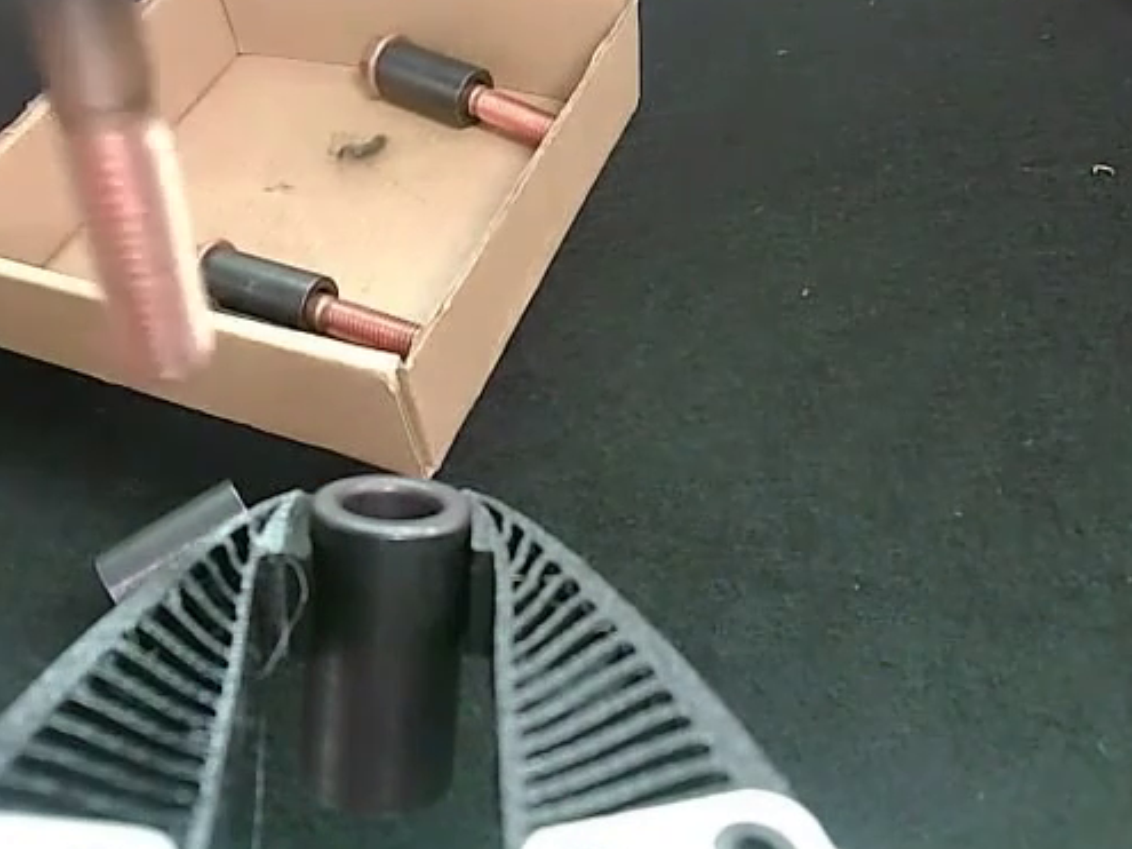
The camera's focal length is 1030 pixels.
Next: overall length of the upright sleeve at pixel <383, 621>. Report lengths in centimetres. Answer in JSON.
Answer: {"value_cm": 4.1}
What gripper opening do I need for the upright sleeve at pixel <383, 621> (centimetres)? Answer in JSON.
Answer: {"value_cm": 1.8}
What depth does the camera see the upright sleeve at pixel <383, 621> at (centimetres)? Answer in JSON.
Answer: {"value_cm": 11.9}
